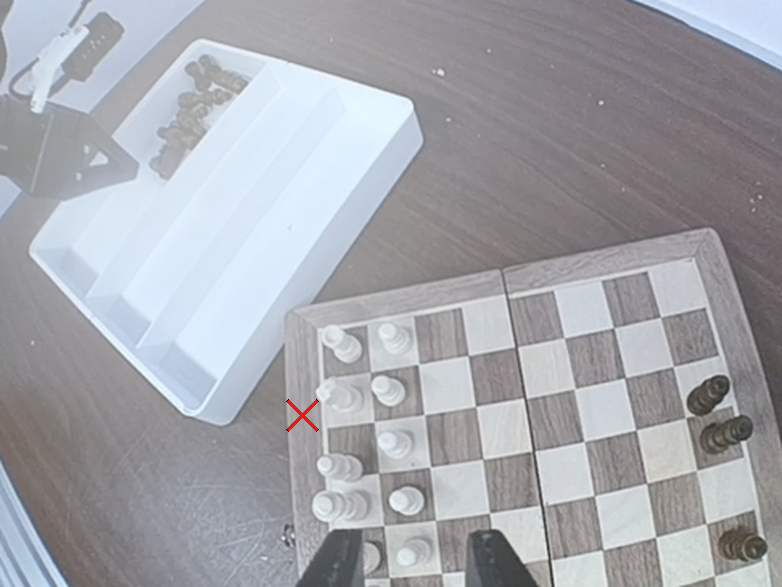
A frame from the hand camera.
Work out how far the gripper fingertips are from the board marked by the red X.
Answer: approximately 24.1 cm
